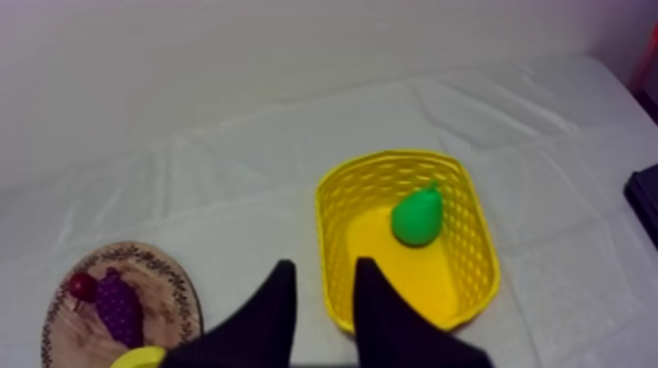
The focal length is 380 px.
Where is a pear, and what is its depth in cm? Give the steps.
Position in the image: (417, 217)
Opposite edges: (391, 214), (442, 214)
Span in pixels = 442 - 391 = 51 px
True span ≈ 6.3 cm
Depth = focal length · true span / span in pixels = 380 · 6.3 / 51 = 46.9 cm
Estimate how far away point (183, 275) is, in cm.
47.9
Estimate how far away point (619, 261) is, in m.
0.426
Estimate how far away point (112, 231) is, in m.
0.549
